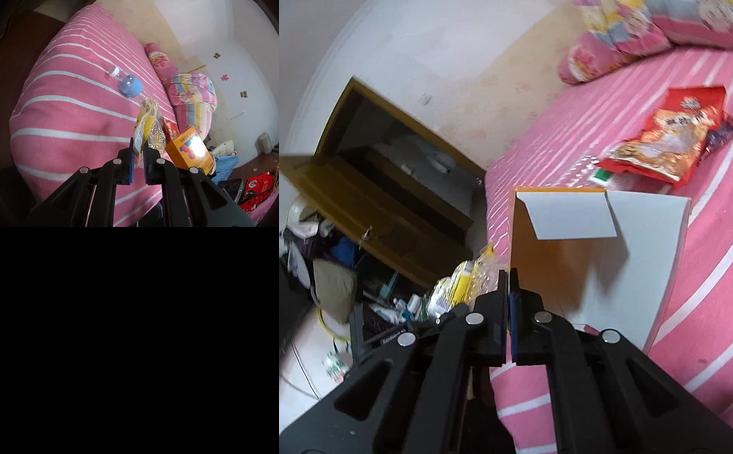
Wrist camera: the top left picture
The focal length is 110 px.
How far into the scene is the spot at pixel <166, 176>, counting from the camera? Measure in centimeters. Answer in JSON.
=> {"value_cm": 6.0}
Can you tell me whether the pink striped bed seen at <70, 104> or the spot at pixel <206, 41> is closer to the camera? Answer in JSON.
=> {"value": "pink striped bed seen at <70, 104>"}
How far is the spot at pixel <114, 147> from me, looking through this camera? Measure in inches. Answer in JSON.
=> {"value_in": 8.3}
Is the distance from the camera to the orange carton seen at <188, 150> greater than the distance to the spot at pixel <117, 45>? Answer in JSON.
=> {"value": false}
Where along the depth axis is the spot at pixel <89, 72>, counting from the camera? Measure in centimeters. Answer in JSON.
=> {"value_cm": 23.3}
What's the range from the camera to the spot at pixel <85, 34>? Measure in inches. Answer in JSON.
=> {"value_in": 10.8}
